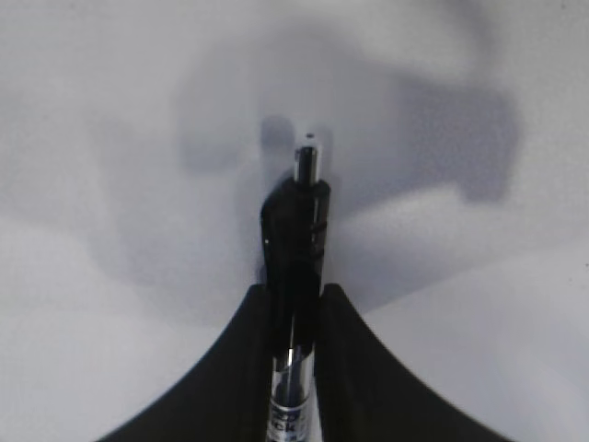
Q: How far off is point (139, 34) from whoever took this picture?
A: around 3.6 inches
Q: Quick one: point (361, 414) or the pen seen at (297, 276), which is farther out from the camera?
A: the pen seen at (297, 276)
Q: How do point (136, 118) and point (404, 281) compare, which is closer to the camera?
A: point (136, 118)
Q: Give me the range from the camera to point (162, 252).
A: around 4.6 inches
